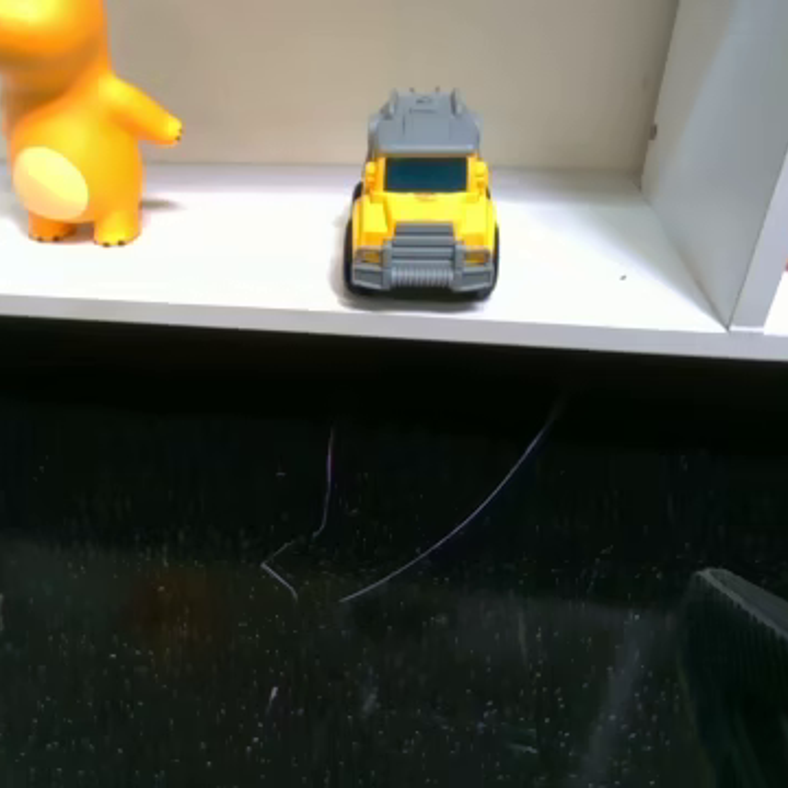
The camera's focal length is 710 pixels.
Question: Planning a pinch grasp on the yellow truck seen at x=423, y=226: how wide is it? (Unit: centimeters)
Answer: about 5.2 cm

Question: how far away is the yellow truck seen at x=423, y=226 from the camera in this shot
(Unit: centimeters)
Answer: about 26.9 cm

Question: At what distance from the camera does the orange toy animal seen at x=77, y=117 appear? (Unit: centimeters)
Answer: about 32.6 cm

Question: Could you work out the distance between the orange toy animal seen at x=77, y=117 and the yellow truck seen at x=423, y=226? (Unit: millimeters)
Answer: about 172 mm

